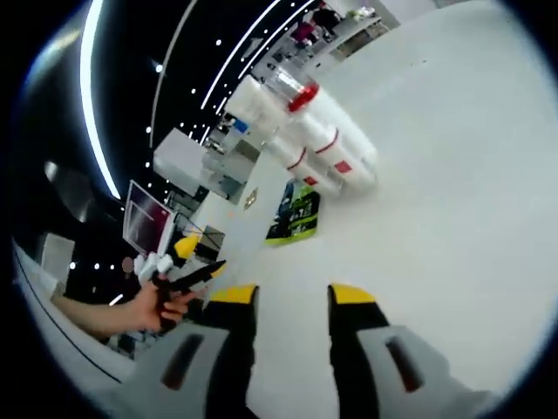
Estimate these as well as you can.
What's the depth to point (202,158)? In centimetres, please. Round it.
From the viewpoint of this photo, point (202,158) is 377 centimetres away.
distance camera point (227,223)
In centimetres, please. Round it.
Looking through the camera, point (227,223) is about 203 centimetres away.
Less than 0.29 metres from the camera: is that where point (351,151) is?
yes
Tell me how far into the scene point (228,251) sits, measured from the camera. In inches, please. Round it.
From the lens, point (228,251) is about 19 inches away.
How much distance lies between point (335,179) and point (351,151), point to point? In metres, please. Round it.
The actual distance between point (335,179) and point (351,151) is close to 0.05 metres.
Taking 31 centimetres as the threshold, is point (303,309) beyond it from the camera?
no
